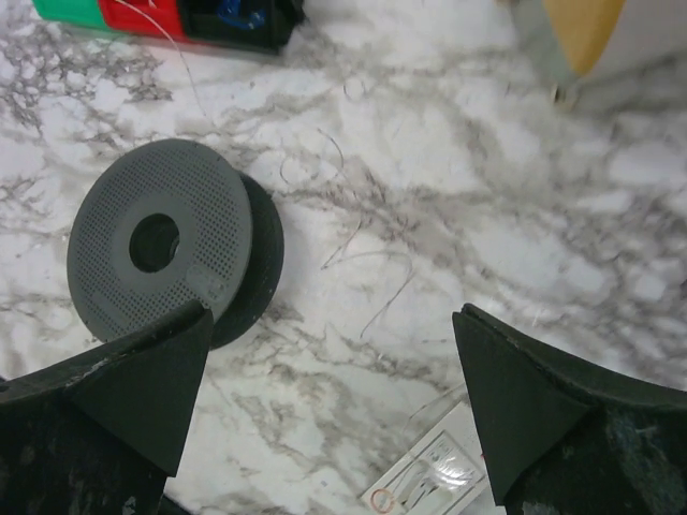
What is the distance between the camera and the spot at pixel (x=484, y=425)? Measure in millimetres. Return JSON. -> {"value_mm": 119}
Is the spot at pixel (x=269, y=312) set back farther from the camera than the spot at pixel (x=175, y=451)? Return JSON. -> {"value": true}
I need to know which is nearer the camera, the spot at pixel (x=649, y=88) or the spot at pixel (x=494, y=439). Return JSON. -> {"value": "spot at pixel (x=494, y=439)"}
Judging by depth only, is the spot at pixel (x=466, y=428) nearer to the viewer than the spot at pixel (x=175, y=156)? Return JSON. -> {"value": true}
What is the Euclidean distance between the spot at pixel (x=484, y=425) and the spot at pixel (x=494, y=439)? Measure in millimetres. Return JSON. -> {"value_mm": 8}
